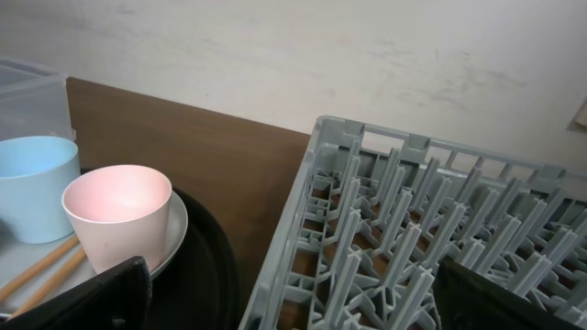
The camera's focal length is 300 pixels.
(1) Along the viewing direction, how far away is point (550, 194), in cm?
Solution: 40.2 centimeters
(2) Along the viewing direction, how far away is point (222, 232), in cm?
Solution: 33.0 centimeters
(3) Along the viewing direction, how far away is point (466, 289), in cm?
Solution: 7.8 centimeters
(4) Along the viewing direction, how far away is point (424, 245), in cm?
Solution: 37.5 centimeters
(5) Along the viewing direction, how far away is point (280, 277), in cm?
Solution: 21.4 centimeters
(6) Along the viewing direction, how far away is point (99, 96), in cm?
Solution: 65.8 centimeters
